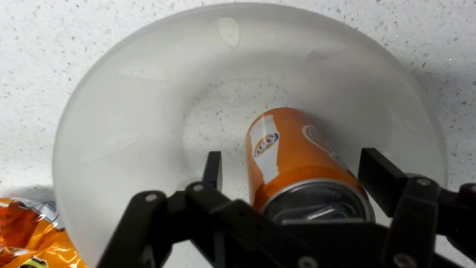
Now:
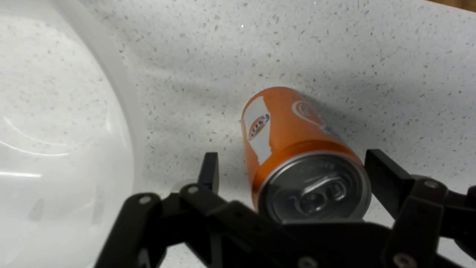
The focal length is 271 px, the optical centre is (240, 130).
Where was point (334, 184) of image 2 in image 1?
moved
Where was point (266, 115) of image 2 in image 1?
moved
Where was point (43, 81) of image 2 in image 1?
hidden
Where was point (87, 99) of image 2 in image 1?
hidden
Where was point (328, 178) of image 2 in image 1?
moved
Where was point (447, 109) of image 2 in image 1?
out of view
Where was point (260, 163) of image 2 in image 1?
moved
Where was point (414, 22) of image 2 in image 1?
out of view
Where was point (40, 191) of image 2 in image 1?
hidden
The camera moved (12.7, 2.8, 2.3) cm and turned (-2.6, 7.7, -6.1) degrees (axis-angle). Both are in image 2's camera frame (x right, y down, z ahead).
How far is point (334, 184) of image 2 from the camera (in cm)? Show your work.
Same point in image 1: it moved, so can't triangulate
Estimated depth ≈ 13.0 cm
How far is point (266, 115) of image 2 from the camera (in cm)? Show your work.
Same point in image 1: it moved, so can't triangulate
Estimated depth ≈ 16.9 cm
